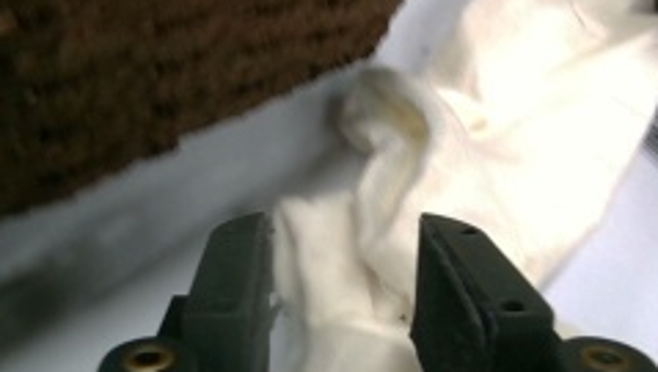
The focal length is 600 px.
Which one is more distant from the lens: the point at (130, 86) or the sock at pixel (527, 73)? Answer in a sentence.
That would be the sock at pixel (527, 73).
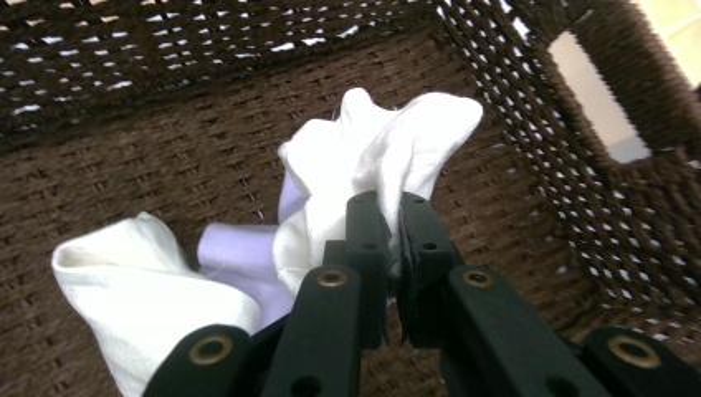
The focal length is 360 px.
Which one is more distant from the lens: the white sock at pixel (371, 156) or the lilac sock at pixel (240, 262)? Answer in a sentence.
That would be the lilac sock.
